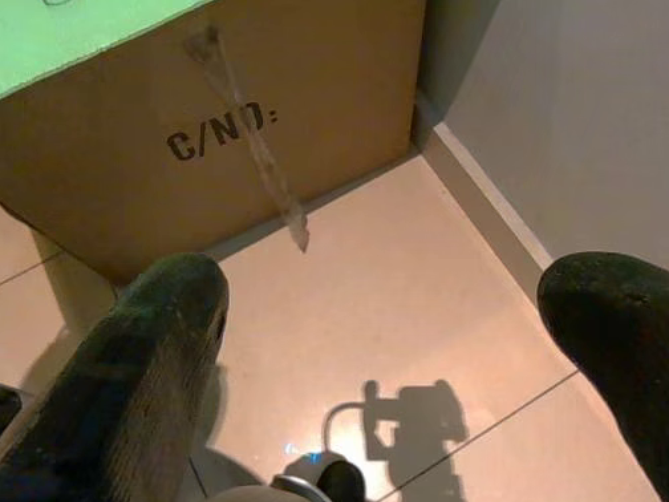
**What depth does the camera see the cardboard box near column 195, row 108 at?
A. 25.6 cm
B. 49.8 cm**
B

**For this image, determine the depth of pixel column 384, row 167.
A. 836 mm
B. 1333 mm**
A

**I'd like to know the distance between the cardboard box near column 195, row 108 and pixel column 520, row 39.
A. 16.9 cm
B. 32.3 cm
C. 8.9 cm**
B

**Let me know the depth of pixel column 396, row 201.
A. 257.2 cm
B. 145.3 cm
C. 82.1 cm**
C

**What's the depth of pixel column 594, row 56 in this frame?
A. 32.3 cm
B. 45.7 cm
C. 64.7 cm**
B

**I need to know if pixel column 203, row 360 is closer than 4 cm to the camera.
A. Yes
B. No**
B

